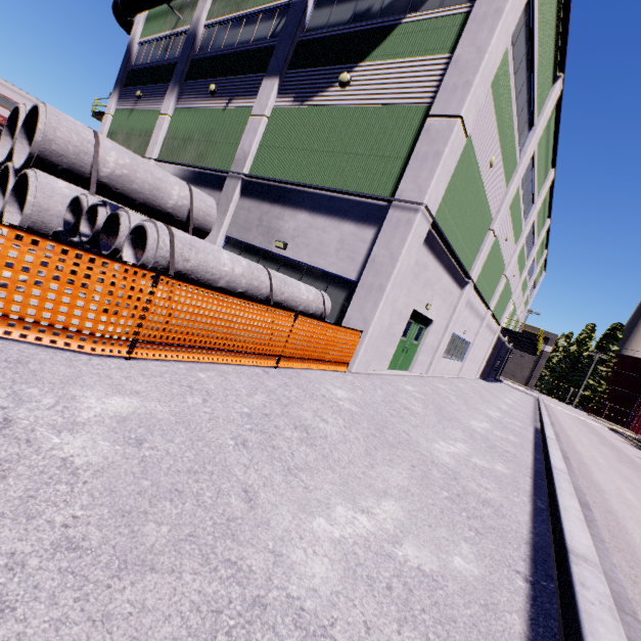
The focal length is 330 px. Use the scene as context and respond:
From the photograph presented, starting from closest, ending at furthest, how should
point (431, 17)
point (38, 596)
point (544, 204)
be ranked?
point (38, 596) < point (431, 17) < point (544, 204)

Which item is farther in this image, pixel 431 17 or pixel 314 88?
pixel 314 88

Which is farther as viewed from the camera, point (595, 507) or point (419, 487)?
point (595, 507)

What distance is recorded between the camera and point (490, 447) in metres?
8.89

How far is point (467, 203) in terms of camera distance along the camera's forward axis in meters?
12.2

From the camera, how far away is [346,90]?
37.5ft

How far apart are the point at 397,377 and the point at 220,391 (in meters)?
8.60

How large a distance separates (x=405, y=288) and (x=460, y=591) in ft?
27.7

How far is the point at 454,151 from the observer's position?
9.26 meters

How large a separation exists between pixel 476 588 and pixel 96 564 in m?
3.40

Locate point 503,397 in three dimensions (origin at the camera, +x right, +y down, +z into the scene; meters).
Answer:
(12.95, 5.45, 23.19)

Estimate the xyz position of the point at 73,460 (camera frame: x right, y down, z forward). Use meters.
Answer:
(-1.96, 1.11, 2.57)

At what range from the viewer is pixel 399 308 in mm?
10804

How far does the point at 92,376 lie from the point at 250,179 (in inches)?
463

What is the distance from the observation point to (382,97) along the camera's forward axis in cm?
1054

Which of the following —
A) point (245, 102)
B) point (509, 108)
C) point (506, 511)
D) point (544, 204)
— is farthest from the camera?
point (544, 204)

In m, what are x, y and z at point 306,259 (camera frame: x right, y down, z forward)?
(-0.49, -2.10, 11.24)

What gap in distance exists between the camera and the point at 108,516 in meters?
2.34

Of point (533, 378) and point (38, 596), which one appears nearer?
point (38, 596)

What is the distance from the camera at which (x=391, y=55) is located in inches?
418

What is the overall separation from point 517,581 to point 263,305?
5076 millimetres

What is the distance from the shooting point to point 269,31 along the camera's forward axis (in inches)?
572

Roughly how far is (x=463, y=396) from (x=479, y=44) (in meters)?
12.6
